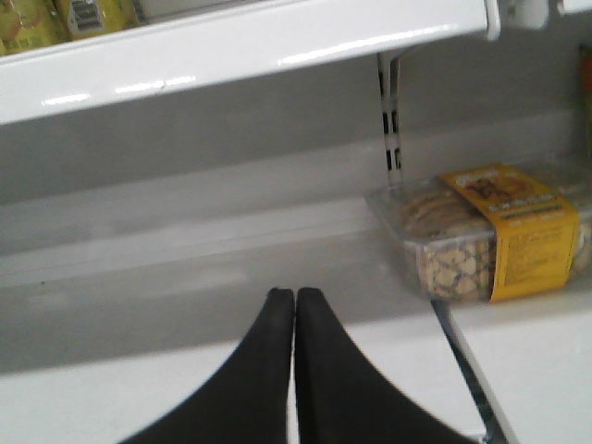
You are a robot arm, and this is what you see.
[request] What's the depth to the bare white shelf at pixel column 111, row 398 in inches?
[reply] 17.0 inches.
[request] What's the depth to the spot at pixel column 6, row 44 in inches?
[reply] 14.9 inches.
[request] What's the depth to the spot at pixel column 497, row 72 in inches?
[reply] 21.9 inches.
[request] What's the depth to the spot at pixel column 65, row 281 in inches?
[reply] 26.6 inches.
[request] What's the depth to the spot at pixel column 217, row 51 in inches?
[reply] 8.8 inches.
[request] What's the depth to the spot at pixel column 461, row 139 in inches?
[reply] 23.1 inches.
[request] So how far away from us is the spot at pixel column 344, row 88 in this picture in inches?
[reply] 22.2 inches.
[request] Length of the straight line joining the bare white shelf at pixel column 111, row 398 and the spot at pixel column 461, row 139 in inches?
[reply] 19.4 inches.
